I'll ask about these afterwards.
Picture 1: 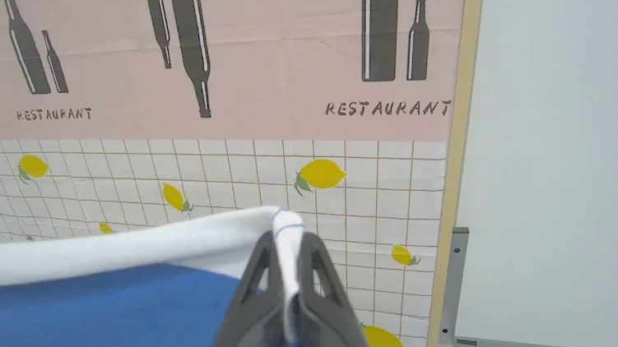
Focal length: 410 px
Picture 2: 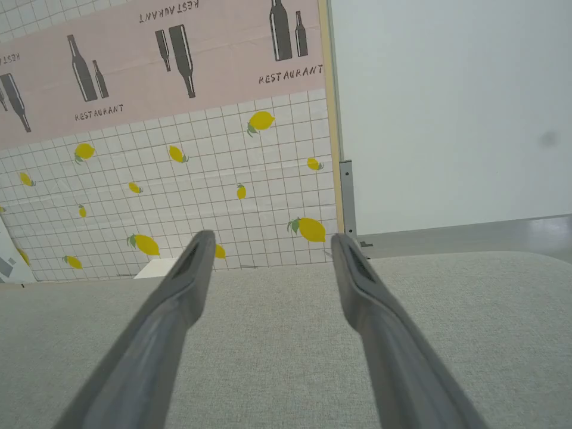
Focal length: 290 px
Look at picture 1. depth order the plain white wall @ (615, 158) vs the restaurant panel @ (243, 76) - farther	the plain white wall
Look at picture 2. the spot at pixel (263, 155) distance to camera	33.9 in
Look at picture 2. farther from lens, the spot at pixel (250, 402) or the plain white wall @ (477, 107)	the plain white wall @ (477, 107)
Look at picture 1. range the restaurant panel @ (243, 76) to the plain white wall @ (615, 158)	24.9 in
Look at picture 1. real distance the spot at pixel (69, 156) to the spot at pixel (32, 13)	9.9 in
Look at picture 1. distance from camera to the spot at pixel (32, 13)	25.3 in
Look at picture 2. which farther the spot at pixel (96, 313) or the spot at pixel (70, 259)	the spot at pixel (70, 259)
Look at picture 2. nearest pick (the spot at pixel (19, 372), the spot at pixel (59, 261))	the spot at pixel (19, 372)
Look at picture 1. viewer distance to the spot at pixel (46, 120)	28.4 in
